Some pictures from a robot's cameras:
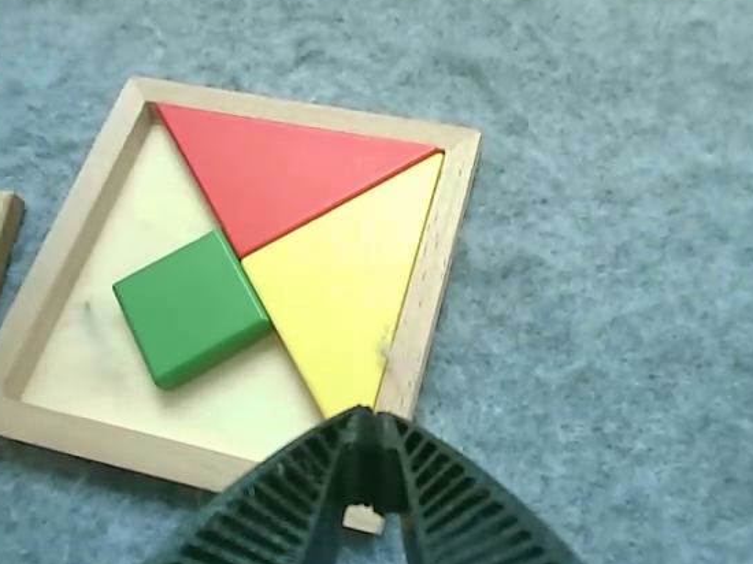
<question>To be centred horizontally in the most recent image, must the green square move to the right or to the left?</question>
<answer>right</answer>
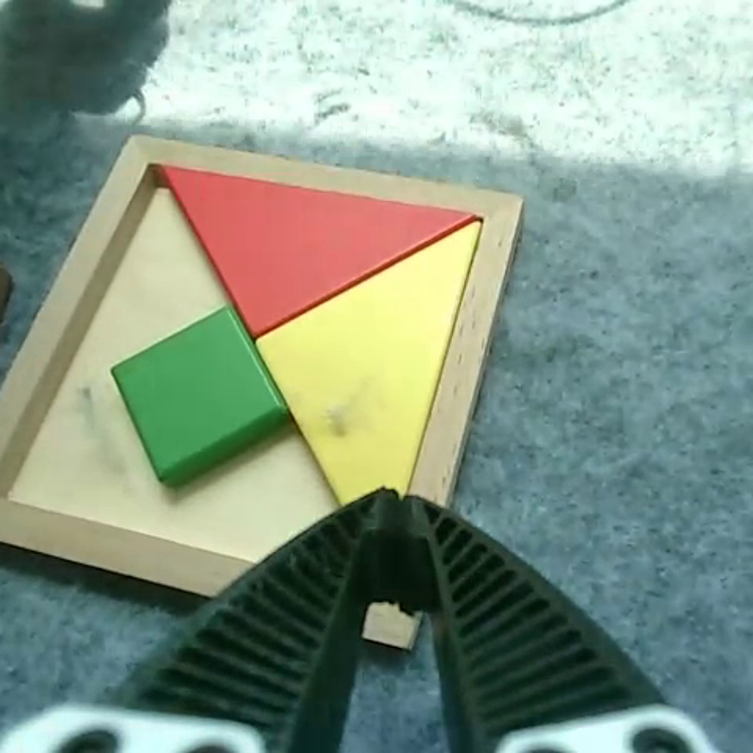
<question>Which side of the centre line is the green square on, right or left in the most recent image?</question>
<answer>left</answer>
